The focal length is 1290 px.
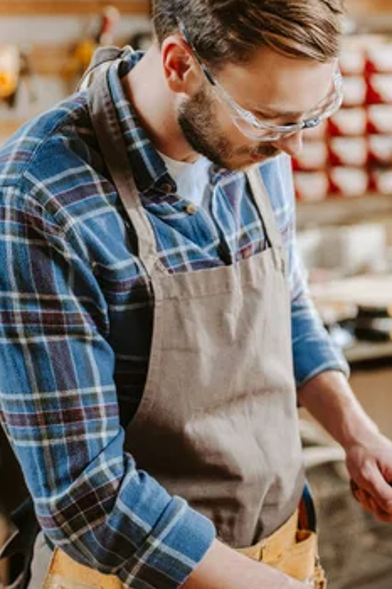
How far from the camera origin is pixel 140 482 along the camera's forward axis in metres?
1.51

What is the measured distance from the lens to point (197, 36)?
4.92 ft

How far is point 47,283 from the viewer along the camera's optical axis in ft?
4.84

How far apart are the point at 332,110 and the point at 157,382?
0.41 meters

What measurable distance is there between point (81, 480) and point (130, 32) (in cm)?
327

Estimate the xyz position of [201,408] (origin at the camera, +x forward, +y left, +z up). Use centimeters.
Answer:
(165, -1, -15)

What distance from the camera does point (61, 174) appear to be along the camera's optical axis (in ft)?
5.03

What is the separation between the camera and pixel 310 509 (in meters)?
1.91

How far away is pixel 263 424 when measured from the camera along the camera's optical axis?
1.74 m

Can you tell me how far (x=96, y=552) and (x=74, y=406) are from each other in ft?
0.58

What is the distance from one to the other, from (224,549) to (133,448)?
0.60 feet

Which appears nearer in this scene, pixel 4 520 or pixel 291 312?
pixel 291 312

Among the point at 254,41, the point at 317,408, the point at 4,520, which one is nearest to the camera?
the point at 254,41

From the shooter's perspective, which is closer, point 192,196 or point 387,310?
point 192,196

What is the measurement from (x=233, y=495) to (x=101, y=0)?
10.3 feet

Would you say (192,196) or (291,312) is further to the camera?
(291,312)

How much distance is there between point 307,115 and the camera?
1558 millimetres

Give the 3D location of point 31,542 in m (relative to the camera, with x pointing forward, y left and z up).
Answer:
(1.83, 0.23, -0.35)

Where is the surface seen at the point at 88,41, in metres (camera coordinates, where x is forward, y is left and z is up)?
(4.40, 0.37, 0.86)

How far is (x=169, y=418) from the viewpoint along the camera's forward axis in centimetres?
162

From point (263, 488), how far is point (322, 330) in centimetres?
38

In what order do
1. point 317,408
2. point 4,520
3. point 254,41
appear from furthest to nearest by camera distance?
point 4,520 → point 317,408 → point 254,41

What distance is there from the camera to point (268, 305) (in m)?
1.76
